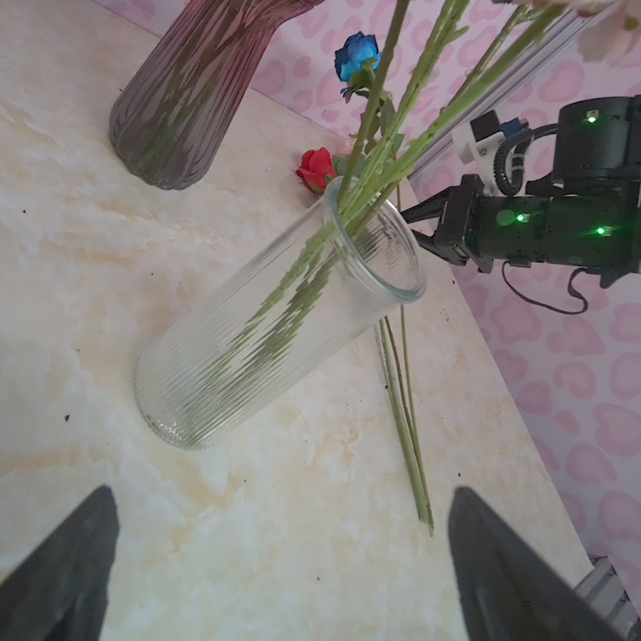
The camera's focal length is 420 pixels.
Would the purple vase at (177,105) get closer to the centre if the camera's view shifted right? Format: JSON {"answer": "no"}
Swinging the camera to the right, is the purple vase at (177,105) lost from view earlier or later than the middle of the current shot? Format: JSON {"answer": "earlier"}
